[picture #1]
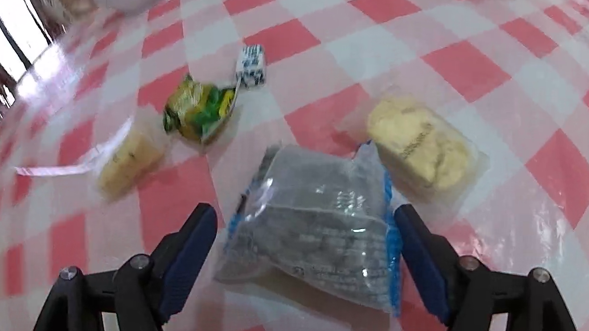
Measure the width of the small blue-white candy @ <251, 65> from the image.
2.2 centimeters

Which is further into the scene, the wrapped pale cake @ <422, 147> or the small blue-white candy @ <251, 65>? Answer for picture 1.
The small blue-white candy

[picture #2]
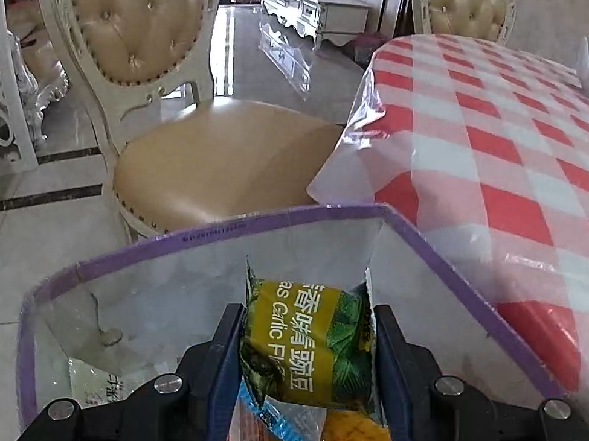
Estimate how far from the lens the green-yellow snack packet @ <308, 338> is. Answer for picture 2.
9.8 centimeters

